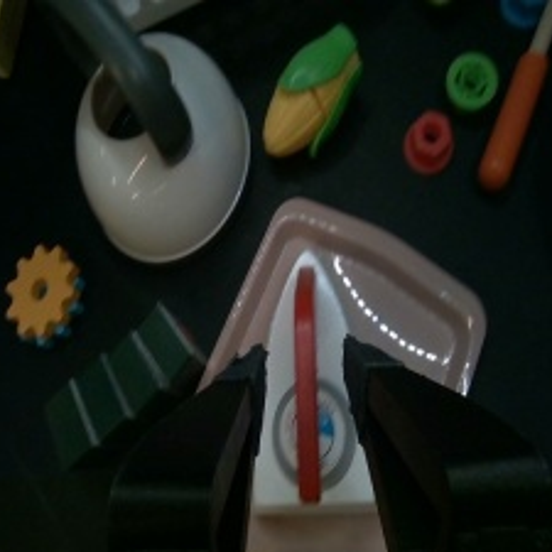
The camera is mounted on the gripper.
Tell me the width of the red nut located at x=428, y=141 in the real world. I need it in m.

It's about 0.032 metres across.

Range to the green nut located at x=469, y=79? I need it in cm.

Somewhere near 26.9 centimetres.

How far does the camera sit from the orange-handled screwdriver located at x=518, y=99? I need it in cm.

The camera is 25.7 centimetres from the orange-handled screwdriver located at x=518, y=99.

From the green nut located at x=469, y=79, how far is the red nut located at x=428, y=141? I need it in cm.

It's about 4.3 centimetres.

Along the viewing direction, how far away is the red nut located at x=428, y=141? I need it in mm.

It's 272 millimetres away.

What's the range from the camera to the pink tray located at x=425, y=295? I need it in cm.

Around 24.5 centimetres.

